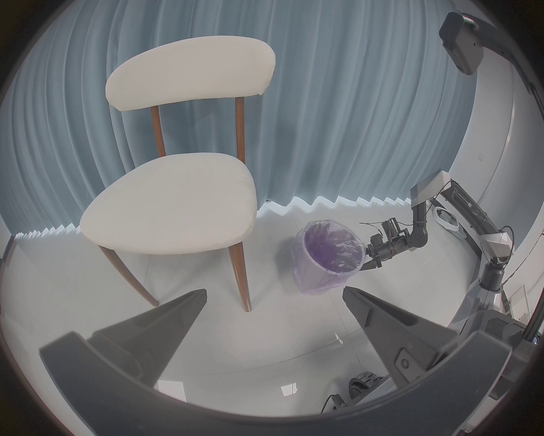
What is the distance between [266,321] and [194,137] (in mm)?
851

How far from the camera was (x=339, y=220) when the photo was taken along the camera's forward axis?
0.965 meters

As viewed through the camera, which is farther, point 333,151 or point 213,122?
point 333,151

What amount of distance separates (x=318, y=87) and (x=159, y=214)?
80.3 centimetres

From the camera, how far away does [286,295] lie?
0.591 m

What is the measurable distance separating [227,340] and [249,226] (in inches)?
20.40

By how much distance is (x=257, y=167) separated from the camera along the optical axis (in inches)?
30.14

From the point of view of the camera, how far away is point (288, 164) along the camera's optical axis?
79.8 centimetres

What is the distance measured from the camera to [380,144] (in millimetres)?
770

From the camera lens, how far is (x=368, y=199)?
1.129 m

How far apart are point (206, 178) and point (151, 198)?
12.8cm

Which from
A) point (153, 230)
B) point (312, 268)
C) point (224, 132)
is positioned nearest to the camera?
point (153, 230)

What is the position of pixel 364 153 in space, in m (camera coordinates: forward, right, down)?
(0.806, 0.603, -0.425)

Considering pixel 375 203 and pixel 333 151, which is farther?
pixel 375 203

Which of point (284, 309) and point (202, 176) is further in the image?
point (284, 309)

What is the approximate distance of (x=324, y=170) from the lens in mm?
854

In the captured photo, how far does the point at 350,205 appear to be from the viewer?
1096 mm

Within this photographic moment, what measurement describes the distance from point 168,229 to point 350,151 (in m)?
1.014

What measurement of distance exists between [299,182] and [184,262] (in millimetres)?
780

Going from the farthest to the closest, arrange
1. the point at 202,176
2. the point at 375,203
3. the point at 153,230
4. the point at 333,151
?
the point at 375,203 > the point at 333,151 > the point at 202,176 > the point at 153,230

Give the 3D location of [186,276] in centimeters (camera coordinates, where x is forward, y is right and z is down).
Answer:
(62.1, -41.2, 27.7)

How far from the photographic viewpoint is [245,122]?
599 millimetres

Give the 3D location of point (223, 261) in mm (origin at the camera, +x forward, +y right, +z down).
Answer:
(706, -246, 215)
